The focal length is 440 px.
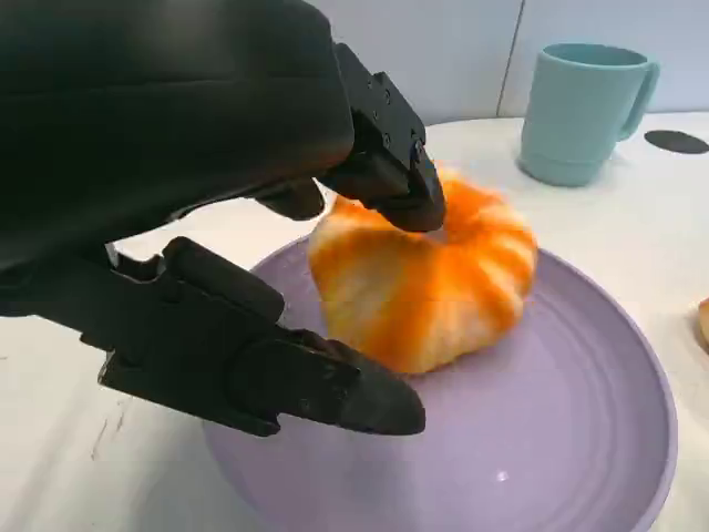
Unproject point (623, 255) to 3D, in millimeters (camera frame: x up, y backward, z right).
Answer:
(8, -287, 174)

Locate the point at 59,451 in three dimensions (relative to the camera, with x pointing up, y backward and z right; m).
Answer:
(-0.079, -0.185, -0.129)

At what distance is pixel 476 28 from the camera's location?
391 mm

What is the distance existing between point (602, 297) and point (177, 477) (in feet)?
0.71

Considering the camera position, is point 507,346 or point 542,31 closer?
point 507,346

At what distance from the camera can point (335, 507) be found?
0.16m

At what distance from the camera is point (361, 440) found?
0.19m

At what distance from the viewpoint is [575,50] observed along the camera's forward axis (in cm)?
33.2

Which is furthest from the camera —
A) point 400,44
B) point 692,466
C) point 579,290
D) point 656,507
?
point 400,44

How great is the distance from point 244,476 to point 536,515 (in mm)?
110

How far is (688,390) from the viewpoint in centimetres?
20.9

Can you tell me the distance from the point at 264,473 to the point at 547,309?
0.539 ft

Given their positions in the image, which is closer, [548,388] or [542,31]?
[548,388]

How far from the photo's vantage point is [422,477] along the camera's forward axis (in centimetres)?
17.4

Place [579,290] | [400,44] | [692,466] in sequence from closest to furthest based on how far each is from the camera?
[692,466]
[579,290]
[400,44]

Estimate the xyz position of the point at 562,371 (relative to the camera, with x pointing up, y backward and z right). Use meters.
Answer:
(-0.051, -0.211, 0.098)

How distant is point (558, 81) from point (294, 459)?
0.30 m

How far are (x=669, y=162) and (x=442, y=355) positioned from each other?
0.34 m

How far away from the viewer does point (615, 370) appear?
201 mm

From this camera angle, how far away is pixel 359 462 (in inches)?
7.05

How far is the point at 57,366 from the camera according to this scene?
21.9 centimetres

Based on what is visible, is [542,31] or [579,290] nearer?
[579,290]

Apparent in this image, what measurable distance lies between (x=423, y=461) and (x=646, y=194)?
297mm
